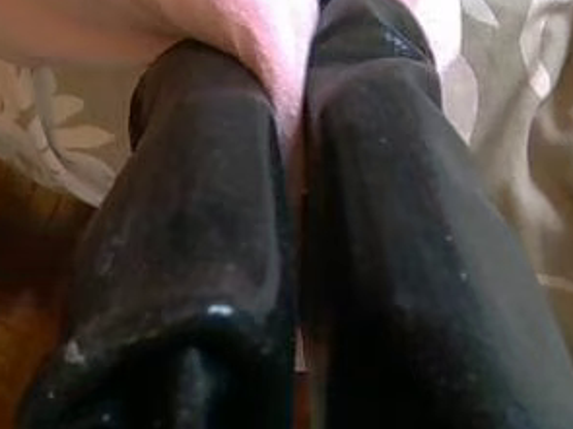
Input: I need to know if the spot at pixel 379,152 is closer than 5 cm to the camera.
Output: no
